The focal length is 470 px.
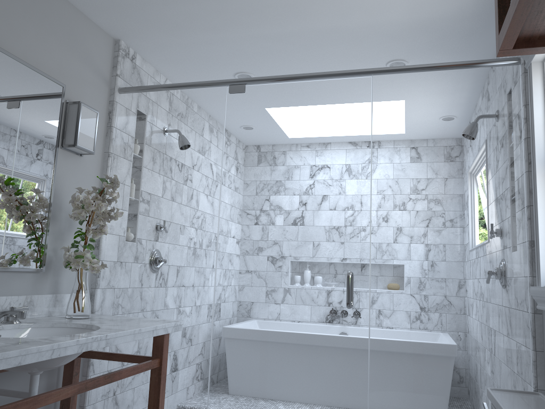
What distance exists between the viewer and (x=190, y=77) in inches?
137

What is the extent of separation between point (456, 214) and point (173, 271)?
4.04 metres

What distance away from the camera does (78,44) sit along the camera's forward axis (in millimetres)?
2629

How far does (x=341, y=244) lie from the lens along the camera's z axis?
21.8 ft

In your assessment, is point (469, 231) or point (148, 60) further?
point (469, 231)

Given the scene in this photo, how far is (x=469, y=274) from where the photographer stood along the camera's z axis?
6.12 m

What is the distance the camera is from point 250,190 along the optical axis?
747 cm

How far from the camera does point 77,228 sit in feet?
8.61

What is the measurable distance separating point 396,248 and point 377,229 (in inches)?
15.1

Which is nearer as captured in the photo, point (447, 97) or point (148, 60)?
point (148, 60)

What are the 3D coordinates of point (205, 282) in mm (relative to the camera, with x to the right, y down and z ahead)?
(-863, 1007, 6095)

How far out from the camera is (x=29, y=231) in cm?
225

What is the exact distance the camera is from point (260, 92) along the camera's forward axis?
7040 mm

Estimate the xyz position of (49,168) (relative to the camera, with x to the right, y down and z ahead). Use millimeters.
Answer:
(-1124, -181, 2381)

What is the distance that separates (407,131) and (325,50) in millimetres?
4654

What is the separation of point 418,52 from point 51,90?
2138mm

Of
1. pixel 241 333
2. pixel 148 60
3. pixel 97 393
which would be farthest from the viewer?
pixel 241 333

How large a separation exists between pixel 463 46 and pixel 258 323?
4504 millimetres

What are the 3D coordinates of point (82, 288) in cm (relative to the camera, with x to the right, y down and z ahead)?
(-96, 42, 237)

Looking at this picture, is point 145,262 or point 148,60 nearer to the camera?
point 148,60

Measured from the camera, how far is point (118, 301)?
17.3ft

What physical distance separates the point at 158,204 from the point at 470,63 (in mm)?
4563

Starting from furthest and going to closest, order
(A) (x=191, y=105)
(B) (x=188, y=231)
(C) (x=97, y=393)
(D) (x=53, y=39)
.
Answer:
(A) (x=191, y=105)
(B) (x=188, y=231)
(C) (x=97, y=393)
(D) (x=53, y=39)
